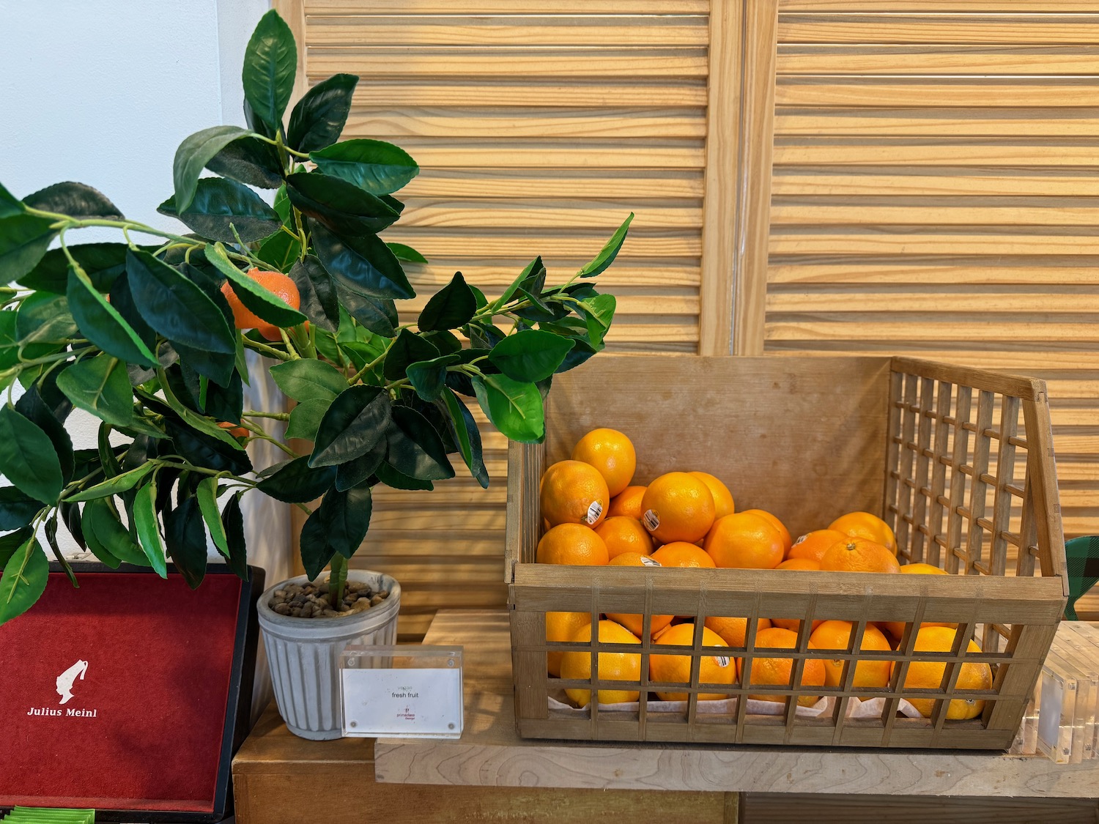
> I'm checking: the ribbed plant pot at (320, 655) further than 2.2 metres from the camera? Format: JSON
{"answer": false}
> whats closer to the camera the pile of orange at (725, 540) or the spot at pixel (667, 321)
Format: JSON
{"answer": "pile of orange at (725, 540)"}
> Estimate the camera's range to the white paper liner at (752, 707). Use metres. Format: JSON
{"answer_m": 0.949}
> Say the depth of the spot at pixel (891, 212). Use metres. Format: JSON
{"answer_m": 1.271}
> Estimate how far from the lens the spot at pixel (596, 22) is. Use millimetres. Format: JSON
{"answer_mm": 1241}
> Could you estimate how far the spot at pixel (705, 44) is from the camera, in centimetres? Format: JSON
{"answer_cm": 123.5}
